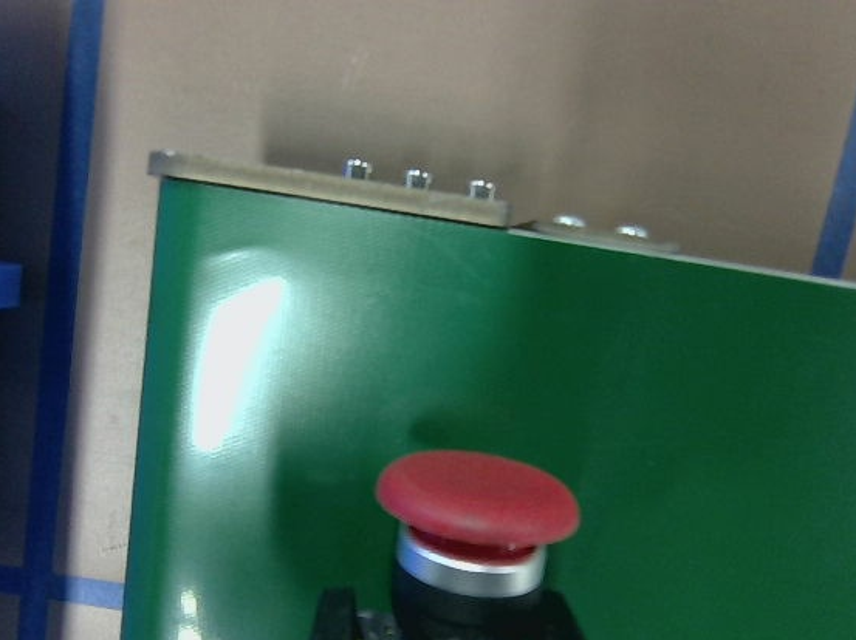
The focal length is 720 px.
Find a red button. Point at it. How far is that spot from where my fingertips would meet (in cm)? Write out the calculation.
Where the fingertips would meet: at (451, 631), depth ≈ 16.0 cm
Red button: at (458, 495), depth ≈ 13.9 cm
Forward = object depth − fingertip depth = 13.9 − 16.0 = -2.1 cm
Right of the fingertips ≈ 0.0 cm
Down from the fingertips ≈ -3.4 cm
Straight-line distance = √(forward² + right² + down²) = √((-2.1)² + 0.0² + (-3.4)²) = 4.0 cm
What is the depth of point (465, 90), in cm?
22.0
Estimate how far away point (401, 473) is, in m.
0.148
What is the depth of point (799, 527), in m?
0.171
